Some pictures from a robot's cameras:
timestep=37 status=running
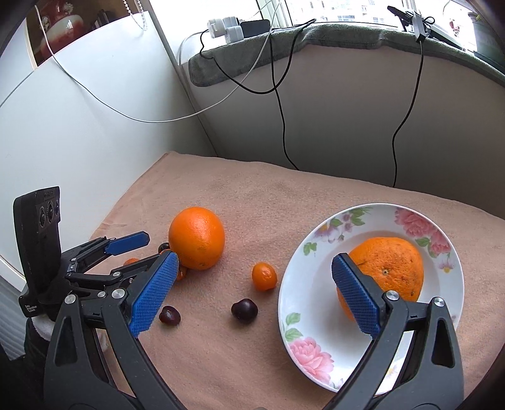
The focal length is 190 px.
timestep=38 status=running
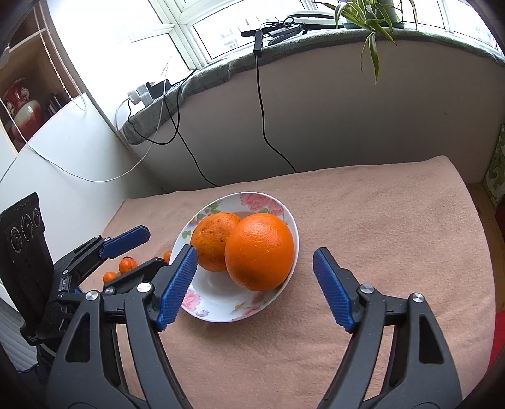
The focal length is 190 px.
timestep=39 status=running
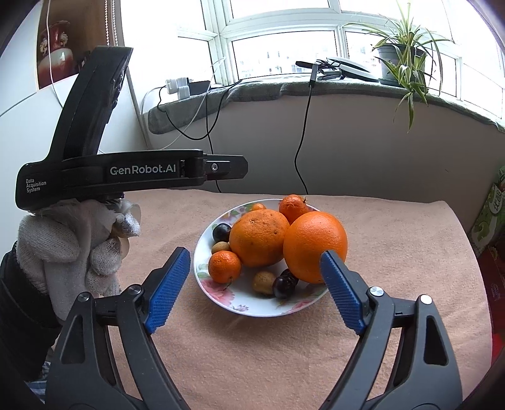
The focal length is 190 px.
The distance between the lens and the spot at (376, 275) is 189 millimetres.
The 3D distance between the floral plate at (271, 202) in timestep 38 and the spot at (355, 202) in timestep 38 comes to 110 millimetres.
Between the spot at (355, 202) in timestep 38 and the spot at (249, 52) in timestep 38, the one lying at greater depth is the spot at (249, 52) in timestep 38.
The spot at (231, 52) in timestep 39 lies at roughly 954 millimetres from the camera.
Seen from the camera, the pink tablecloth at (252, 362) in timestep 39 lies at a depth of 135 millimetres.
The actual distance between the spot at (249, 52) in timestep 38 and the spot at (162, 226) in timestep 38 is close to 386 millimetres.
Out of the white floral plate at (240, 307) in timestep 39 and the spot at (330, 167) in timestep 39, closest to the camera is the white floral plate at (240, 307) in timestep 39.
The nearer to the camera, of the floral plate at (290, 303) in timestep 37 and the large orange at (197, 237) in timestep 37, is the floral plate.
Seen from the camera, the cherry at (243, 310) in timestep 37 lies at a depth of 156 millimetres.
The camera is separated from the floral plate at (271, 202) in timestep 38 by 247 millimetres.
